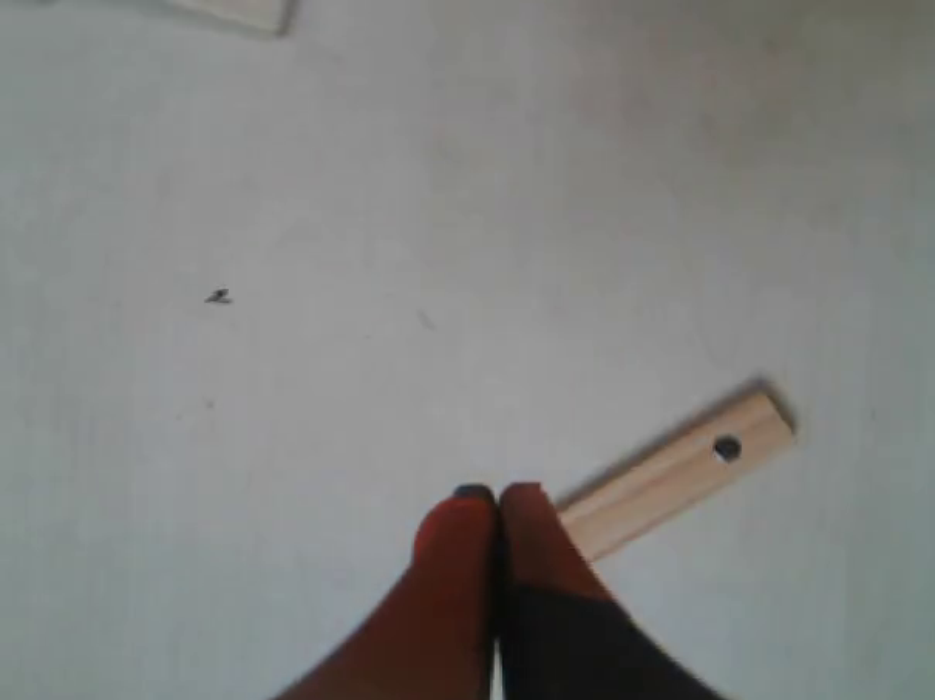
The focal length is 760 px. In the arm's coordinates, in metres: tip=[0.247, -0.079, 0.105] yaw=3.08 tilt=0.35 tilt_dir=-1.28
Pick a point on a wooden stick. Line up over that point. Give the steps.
Wooden stick: at (744, 433)
Going straight down, the gripper lands at: (543, 428)
Error right in the image ≈ 0.059 m
Error up in the image ≈ 0.001 m
Image right, in the arm's axes = (cos(yaw), sin(yaw)) = (cos(3.08), sin(3.08)) = (-0.998, 0.062)
Image up, in the arm's axes = (-sin(yaw), cos(yaw)) = (-0.062, -0.998)
Move = error right · image right + error up · image up = 0.059 · (-0.998, 0.062) + 0.001 · (-0.062, -0.998) = (-0.059, 0.003) m
Target = tip + move = (0.247, -0.079) + (-0.059, 0.003) = (0.188, -0.076) m
Distance to move = √((-0.059)² + 0.003²) = 0.059 m
Lined up before moving (within 0.02 m)? 0.059 ≥ 0.02, so no
